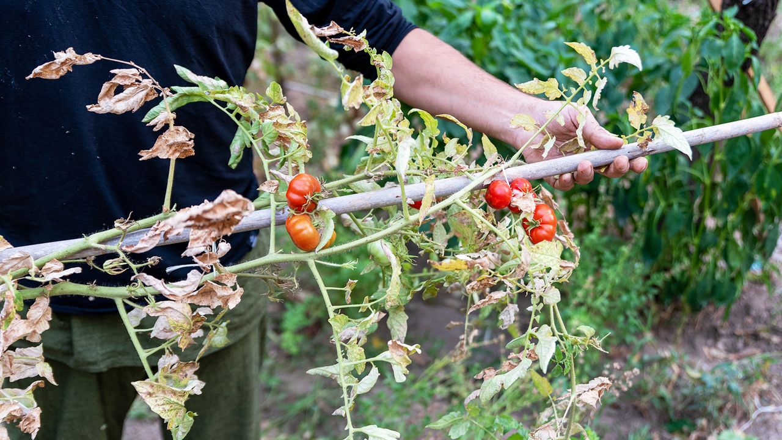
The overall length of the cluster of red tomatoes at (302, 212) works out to 3.5 inches.
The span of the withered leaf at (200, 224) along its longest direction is 5.5 inches.
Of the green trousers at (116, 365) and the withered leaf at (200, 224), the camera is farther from the green trousers.
